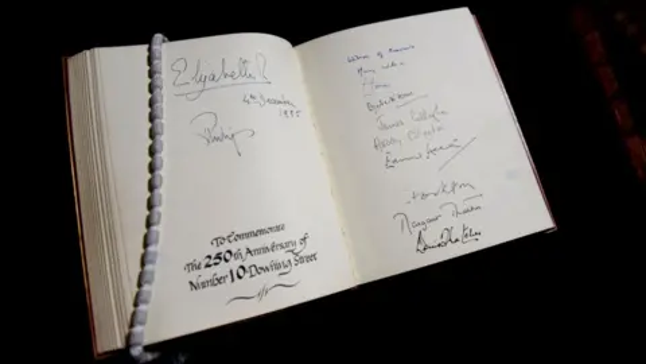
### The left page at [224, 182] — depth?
Roughly 64.9 cm.

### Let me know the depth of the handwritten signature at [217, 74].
Roughly 68.4 cm.

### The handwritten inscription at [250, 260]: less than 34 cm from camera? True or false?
False.

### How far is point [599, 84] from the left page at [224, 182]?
Roughly 42.1 cm.

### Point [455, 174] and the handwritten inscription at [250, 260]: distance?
Roughly 21.5 cm.

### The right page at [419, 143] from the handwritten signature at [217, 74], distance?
Roughly 20.4 cm.

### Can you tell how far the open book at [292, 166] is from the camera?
Roughly 67.2 cm.

